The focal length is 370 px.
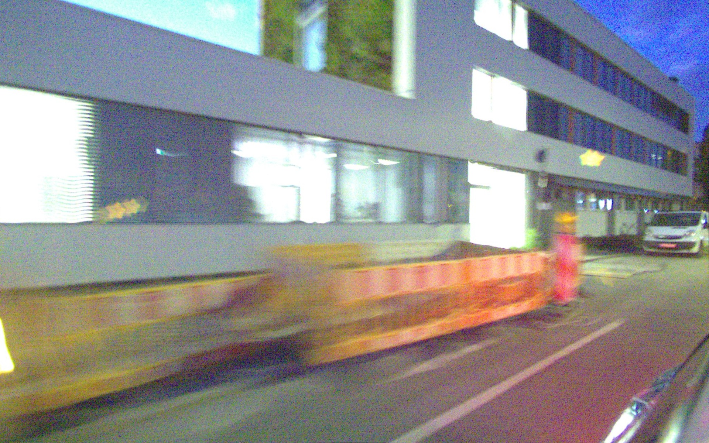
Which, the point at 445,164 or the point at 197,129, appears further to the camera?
the point at 445,164

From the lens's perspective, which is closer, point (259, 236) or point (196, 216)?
point (196, 216)

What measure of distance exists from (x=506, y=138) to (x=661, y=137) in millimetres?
20013

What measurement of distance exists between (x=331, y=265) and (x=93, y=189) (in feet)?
16.2

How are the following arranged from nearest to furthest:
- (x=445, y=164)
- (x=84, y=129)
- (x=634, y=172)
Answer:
1. (x=84, y=129)
2. (x=445, y=164)
3. (x=634, y=172)

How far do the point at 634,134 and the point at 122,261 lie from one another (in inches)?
1134

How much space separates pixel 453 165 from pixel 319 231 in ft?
21.2

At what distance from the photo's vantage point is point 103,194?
23.4 ft

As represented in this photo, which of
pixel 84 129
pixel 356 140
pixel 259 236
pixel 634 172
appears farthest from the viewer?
pixel 634 172

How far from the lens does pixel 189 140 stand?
8.05 metres

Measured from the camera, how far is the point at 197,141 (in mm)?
8131

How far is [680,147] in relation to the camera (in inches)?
1158

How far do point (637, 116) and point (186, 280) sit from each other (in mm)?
28024

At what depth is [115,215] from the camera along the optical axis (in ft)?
23.9

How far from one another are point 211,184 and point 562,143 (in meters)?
16.6

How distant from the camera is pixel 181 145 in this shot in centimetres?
797

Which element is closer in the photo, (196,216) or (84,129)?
(84,129)

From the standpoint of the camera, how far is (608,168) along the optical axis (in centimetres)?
2101

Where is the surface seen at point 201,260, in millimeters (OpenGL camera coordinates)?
(-3291, -912, -8149)

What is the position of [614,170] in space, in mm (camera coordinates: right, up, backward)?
(15544, 2675, -21522)

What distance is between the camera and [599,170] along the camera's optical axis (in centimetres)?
2027

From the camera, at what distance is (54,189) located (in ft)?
21.9

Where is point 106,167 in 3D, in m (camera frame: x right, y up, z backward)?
(-4.78, 0.93, -7.19)
